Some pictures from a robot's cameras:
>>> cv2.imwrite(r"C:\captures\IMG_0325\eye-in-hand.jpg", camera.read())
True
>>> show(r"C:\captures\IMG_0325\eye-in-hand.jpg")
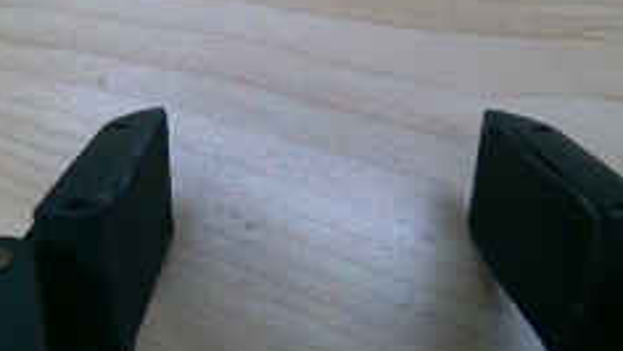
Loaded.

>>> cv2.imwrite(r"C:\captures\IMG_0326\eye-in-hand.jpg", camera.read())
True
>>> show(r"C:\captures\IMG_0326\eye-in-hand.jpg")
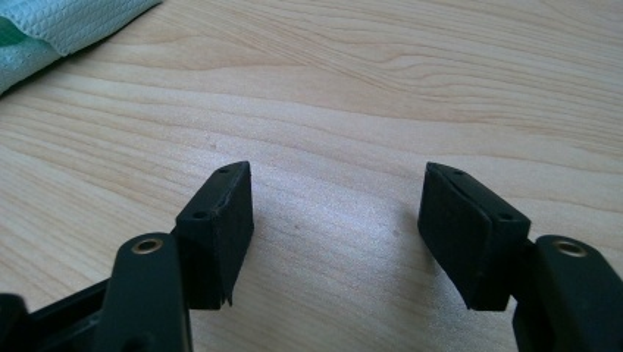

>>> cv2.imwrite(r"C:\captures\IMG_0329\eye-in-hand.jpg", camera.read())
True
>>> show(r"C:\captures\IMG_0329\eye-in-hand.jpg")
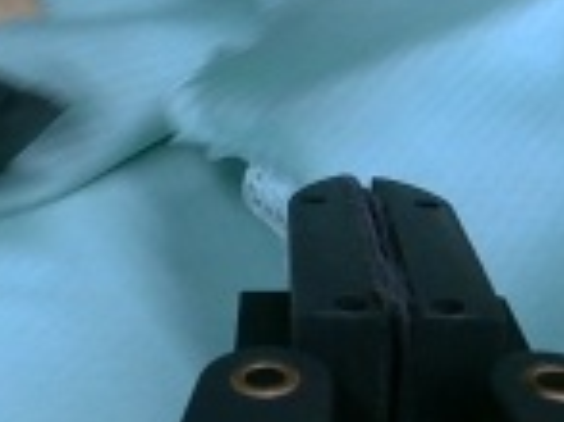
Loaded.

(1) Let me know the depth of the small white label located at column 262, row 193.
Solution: approximately 0.146 m
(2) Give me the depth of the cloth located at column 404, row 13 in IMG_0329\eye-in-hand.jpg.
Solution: approximately 0.167 m
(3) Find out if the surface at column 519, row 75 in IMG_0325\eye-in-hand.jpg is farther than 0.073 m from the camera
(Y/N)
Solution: Y
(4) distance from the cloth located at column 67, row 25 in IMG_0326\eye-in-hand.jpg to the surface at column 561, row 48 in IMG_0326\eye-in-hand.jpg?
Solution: approximately 0.223 m
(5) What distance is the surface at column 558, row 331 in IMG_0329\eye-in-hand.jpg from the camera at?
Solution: approximately 0.130 m
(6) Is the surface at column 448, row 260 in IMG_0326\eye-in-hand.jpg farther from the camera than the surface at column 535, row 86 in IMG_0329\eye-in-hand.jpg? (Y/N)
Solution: N
